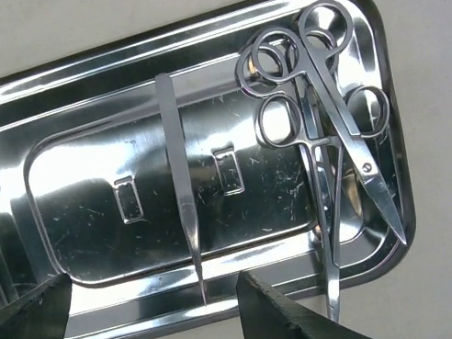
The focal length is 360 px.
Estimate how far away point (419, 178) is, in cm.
20.3
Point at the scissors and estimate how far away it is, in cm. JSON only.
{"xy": [310, 59], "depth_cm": 18.6}
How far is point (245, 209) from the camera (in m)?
0.207
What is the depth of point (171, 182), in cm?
20.5
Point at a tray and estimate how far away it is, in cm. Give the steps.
Location: (53, 155)
Opposite edges: (121, 41), (196, 324)
Span in pixels = √((196 − 121)² + (324 − 41)²) = 293 px
Actual span ≈ 16.7 cm
Depth = focal length × actual span / span in pixels = 360 × 16.7 / 293 = 20.5 cm
